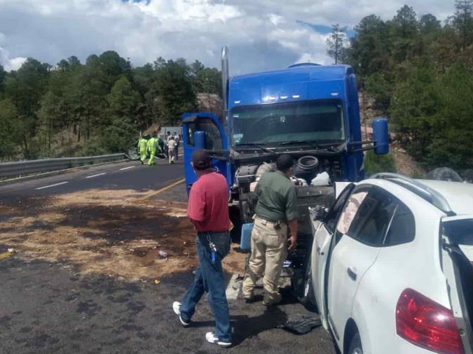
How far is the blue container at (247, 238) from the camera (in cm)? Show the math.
Edge pixels: (247, 222), (244, 251)
Physical size: about 37.4 cm
Apparent size = sqrt((247 - 244)^2 + (251 - 222)^2) = 29 px
Focal length: about 590 px
Distance = focal length * physical size / apparent size = 590 * 37.4 / 29 = 760.9 cm
